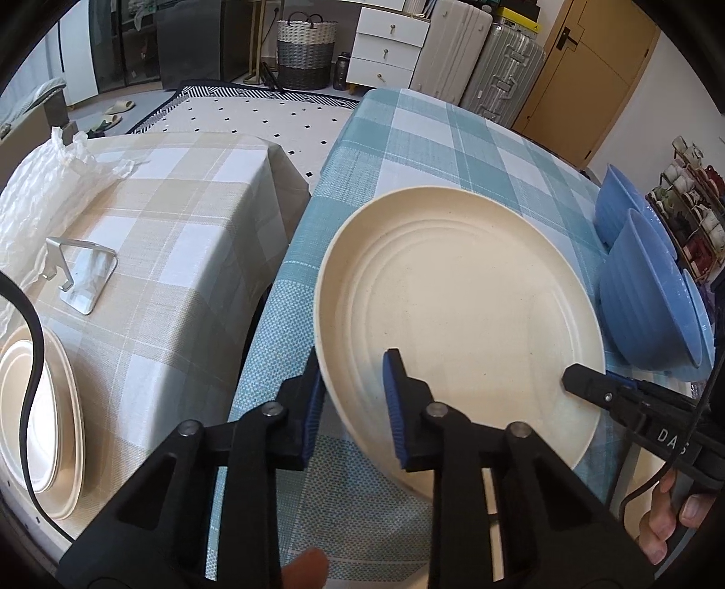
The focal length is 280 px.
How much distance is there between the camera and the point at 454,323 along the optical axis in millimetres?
168

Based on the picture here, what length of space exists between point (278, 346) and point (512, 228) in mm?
203

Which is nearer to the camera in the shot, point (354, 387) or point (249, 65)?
point (354, 387)

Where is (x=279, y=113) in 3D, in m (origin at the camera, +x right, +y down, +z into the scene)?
(-0.422, -0.939, 1.282)

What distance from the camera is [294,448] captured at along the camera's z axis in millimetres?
65

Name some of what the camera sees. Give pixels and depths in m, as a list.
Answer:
- cream plate [458, 317]: 0.171 m
- blue-checked bench [408, 136]: 0.308 m

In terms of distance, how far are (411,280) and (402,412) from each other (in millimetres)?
108

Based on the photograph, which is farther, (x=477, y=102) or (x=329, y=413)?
(x=477, y=102)

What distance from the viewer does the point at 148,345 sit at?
0.708 feet

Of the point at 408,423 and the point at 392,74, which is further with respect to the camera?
the point at 392,74

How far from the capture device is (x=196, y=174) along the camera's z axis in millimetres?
345

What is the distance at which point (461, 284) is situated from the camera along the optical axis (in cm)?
18.3

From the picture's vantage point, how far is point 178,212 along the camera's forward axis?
304 mm

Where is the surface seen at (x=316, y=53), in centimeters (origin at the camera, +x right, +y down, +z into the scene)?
(-25.6, -149.6, 132.8)

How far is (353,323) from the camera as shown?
14.9 centimetres

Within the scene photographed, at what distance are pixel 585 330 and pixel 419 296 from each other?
0.484 ft

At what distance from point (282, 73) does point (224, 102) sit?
1.509ft

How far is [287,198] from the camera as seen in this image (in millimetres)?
504
